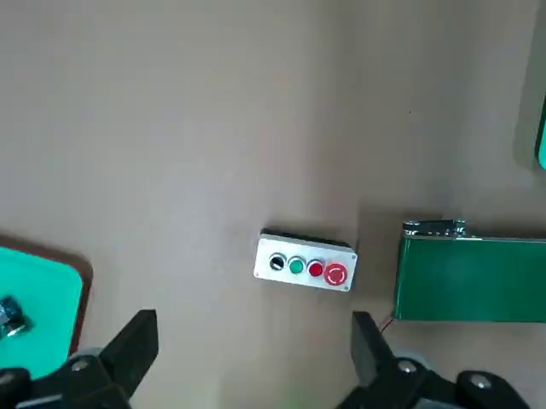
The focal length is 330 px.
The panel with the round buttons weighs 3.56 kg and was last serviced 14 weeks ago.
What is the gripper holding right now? Nothing, it's empty.
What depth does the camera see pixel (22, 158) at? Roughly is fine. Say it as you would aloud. five hundred ninety-two millimetres
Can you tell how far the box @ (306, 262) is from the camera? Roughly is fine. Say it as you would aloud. five hundred sixty-two millimetres
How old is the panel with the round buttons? Can't tell from the photo.
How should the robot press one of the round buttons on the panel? Line up with the centre of the button and push straight in gently, without touching the ones beside it.
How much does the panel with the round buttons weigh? 3.56 kg
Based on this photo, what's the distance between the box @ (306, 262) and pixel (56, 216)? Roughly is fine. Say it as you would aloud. four hundred sixty-nine millimetres
